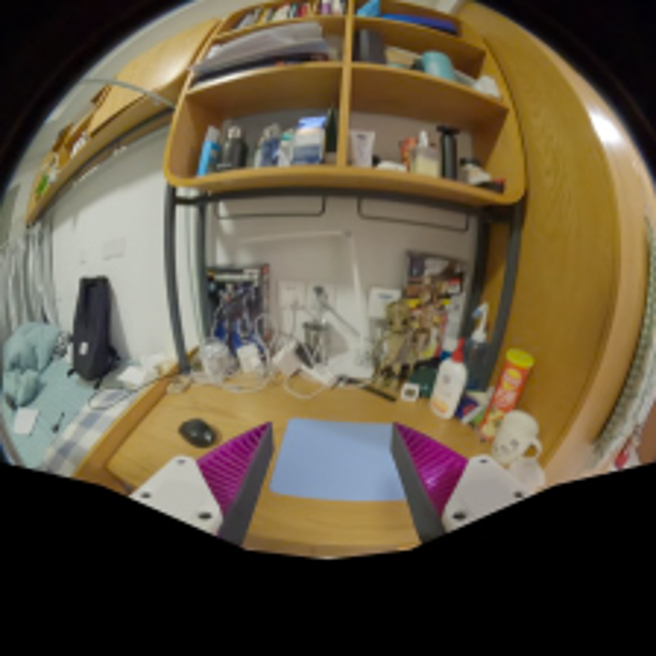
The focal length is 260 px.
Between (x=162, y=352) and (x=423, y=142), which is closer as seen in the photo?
(x=423, y=142)

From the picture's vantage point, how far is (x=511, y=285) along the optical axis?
0.527 meters

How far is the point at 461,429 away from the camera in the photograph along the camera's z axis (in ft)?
1.727

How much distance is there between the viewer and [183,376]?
25.84 inches

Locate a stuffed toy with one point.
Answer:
(36, 376)

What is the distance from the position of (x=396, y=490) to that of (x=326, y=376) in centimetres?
37.0

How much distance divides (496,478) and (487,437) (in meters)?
0.543

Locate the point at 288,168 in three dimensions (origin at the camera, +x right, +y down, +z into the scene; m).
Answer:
(-0.078, -0.309, 0.426)

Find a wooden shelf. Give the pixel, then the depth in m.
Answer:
[347, 183], 0.512 m

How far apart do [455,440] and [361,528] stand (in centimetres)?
30.5

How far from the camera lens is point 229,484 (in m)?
0.086

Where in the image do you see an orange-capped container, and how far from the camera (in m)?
[513,382], 0.422 m

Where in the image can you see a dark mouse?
(200, 434)

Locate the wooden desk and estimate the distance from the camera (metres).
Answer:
[147,440], 0.426 metres

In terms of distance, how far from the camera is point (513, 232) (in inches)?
18.74

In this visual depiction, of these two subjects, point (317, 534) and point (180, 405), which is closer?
point (317, 534)

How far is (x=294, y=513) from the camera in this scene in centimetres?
33.4

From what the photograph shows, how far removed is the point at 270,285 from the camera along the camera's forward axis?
0.803 meters

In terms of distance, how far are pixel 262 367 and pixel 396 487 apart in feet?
1.626

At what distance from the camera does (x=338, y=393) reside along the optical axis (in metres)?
0.676

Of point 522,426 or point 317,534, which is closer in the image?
point 317,534

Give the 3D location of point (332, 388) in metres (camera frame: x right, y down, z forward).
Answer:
(0.011, 0.169, 0.701)

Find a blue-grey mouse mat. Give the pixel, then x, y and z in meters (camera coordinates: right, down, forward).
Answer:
[332,461], at (0.007, 0.262, 0.453)
